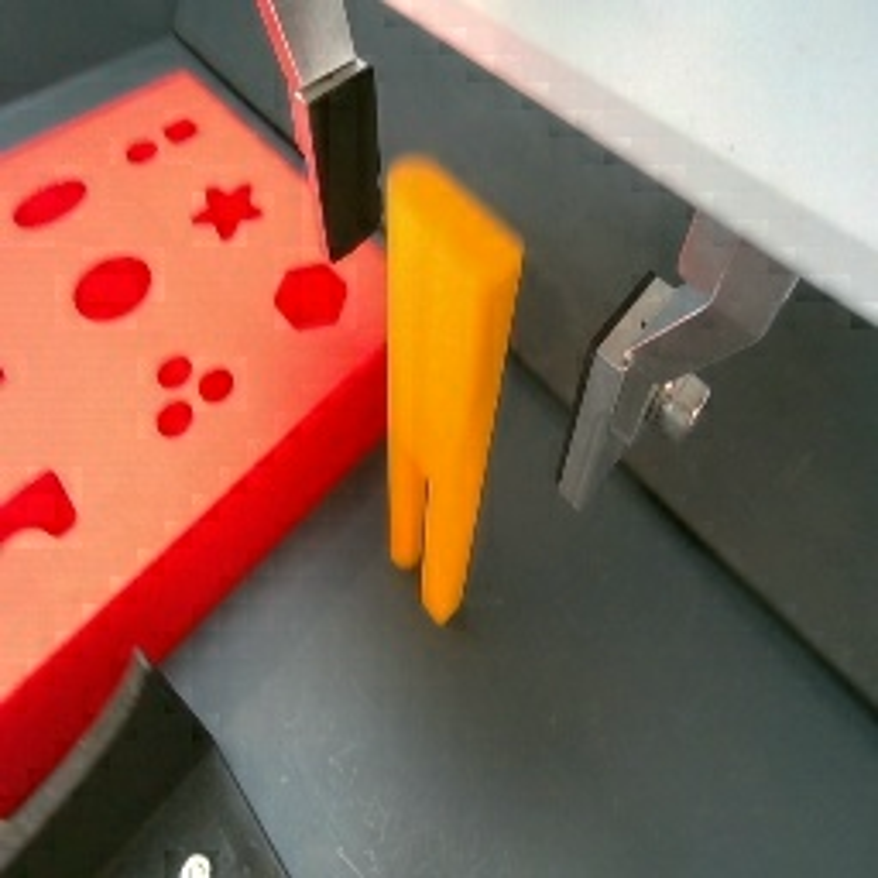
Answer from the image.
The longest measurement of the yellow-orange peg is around 14.5 centimeters.
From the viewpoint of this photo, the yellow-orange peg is 12.5 centimeters away.
